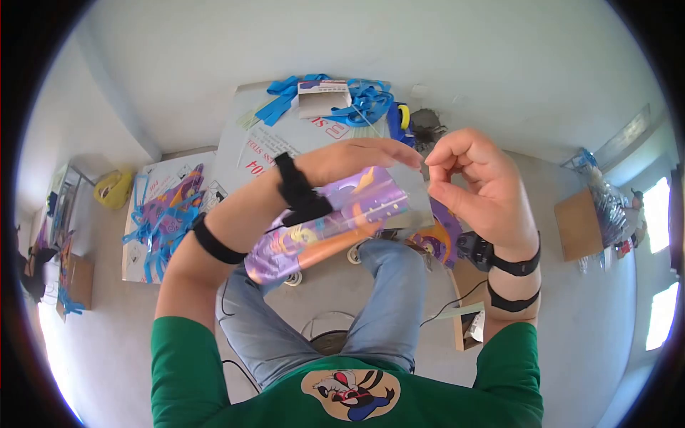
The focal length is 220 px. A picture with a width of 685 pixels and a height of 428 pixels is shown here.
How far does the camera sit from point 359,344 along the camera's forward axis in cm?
50.5

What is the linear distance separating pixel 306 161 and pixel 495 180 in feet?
0.647

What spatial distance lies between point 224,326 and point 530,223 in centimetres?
68.5

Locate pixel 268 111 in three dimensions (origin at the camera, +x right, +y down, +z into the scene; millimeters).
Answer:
(-338, -449, 787)

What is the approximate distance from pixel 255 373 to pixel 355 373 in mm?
320

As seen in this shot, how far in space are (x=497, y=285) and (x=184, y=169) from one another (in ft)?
4.865

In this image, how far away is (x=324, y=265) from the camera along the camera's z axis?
1040 mm

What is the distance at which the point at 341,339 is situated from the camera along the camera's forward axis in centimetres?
58.6

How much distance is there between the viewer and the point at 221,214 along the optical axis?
22.4cm

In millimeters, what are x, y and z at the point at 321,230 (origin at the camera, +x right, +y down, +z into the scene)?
(-43, 17, 329)

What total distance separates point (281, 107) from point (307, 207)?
0.728 meters

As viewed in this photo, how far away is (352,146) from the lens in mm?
245

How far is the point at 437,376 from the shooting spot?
90.6 centimetres

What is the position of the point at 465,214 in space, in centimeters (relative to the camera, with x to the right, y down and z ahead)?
(9.5, -0.4, 16.4)

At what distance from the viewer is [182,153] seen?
109.8cm

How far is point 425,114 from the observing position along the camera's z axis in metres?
1.194

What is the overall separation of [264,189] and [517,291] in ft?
1.158

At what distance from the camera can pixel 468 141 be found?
0.444 ft
